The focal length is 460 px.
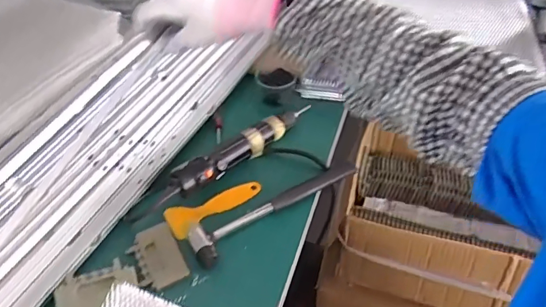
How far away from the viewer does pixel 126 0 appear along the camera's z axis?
33.99 inches

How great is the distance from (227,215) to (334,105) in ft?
0.88

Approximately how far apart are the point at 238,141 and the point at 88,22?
319 mm

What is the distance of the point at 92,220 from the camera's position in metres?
0.57

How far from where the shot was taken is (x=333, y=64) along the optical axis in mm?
460

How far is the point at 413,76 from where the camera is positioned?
0.40 metres

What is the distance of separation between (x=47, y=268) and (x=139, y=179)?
154mm

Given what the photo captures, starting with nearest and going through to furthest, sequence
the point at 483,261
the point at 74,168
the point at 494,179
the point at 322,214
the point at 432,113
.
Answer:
the point at 494,179
the point at 432,113
the point at 74,168
the point at 483,261
the point at 322,214

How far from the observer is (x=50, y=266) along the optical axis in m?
0.53

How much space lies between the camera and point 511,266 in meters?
0.64

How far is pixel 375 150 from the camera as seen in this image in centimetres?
87.4

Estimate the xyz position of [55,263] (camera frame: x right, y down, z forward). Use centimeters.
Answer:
(-25.4, 12.9, 53.3)

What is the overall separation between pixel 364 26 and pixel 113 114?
0.34m

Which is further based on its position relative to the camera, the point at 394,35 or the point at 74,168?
the point at 74,168

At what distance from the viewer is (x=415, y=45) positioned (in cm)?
40.2

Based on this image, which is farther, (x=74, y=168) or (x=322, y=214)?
(x=322, y=214)

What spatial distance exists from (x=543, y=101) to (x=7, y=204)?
1.857 ft

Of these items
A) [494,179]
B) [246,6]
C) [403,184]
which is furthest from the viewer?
[403,184]

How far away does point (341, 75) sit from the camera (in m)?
0.47

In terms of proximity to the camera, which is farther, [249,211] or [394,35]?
[249,211]

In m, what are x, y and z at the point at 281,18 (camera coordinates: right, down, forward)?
(0.009, -0.134, 0.451)

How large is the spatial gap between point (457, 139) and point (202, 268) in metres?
0.33

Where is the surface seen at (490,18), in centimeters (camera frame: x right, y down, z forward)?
(34.4, -21.4, 72.1)
